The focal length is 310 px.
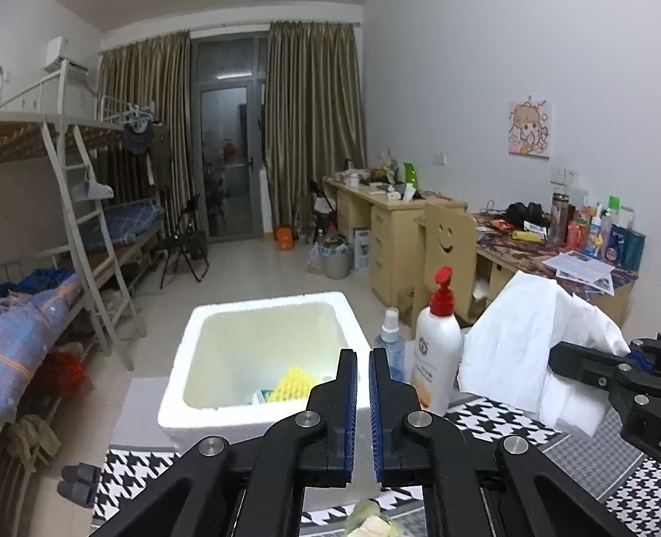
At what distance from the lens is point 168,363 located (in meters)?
1.599

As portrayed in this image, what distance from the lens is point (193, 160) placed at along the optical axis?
3.334 metres

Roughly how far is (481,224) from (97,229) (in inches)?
127.50

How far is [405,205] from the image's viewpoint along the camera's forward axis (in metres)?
1.786

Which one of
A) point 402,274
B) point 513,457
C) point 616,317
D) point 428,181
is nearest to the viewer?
point 513,457

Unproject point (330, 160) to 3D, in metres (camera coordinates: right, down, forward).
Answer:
(-0.020, -1.294, 3.599)

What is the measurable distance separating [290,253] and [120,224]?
1.856 metres

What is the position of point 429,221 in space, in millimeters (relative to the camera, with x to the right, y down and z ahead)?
(429, -207, 1298)

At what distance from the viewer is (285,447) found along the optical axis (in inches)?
2.76

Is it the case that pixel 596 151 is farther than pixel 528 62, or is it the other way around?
pixel 528 62

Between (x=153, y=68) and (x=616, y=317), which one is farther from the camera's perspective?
(x=153, y=68)

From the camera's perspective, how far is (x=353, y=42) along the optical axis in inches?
122.93

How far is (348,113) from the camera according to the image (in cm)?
343.1

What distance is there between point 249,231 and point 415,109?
2455 millimetres

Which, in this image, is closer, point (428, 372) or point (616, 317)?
point (428, 372)

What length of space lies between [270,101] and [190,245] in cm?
184.6

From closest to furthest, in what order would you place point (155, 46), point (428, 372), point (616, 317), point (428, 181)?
point (428, 372)
point (616, 317)
point (428, 181)
point (155, 46)

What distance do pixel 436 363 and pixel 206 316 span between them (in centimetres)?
26.0

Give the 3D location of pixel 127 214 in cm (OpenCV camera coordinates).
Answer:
(-215.5, -57.1, 275.9)

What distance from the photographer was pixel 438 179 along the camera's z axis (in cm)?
219.8

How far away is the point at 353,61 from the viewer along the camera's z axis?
10.532 ft

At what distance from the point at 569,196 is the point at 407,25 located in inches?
88.03

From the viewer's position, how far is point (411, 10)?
79.25 inches
